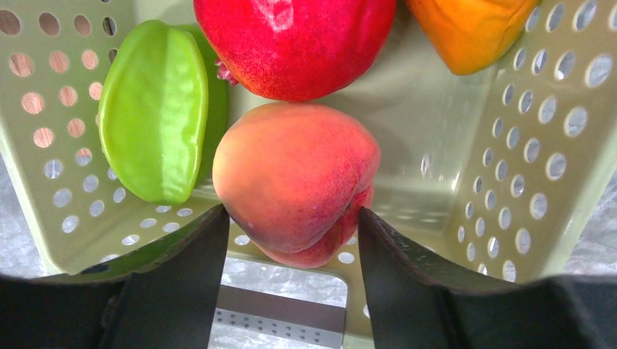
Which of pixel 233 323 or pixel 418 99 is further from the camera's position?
pixel 418 99

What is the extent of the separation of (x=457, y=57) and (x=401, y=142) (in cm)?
5.6

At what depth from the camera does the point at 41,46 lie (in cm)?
12.8

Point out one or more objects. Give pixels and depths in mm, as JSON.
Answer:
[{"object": "green star fruit", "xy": [156, 120], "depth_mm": 147}, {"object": "orange fruit", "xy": [465, 33], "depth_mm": 116}, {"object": "peach", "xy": [295, 182], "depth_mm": 118}, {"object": "pale green tray", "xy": [523, 182], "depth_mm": 118}, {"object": "red pomegranate", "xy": [291, 44], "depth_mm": 102}]

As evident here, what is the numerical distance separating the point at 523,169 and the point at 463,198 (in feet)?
0.177

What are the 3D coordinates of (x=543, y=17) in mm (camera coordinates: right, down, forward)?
(88, -60, 116)

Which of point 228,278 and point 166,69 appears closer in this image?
point 166,69

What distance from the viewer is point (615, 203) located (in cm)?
16.9

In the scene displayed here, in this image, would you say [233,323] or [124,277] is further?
[233,323]

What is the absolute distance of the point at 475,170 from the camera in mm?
160

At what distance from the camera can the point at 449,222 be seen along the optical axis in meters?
0.185

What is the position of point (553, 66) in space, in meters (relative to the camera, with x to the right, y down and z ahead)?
(0.086, -0.038, 0.108)

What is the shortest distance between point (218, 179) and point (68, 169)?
0.078m

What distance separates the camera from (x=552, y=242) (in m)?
0.099

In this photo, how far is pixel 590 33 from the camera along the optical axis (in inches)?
3.67

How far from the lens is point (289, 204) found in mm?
118

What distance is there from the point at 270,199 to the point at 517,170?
0.321 ft

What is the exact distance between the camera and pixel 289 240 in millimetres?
125
